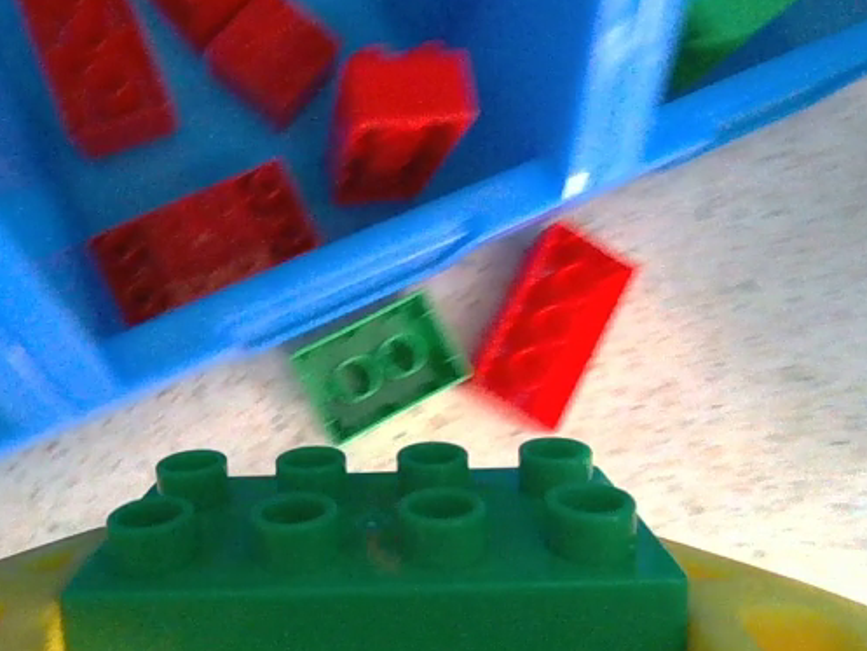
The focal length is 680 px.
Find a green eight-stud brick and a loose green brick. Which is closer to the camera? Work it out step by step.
Green eight-stud brick: pixel (370, 597), depth ≈ 6.5 cm
Loose green brick: pixel (379, 365), depth ≈ 21.1 cm
Compare the depths: 6.5 < 21.1
Closer: green eight-stud brick
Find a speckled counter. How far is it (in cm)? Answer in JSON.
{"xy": [785, 431], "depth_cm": 25.1}
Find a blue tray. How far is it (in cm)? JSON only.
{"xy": [332, 278], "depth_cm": 17.6}
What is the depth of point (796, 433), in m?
0.252
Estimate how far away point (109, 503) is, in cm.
21.3
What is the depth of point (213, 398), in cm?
22.2
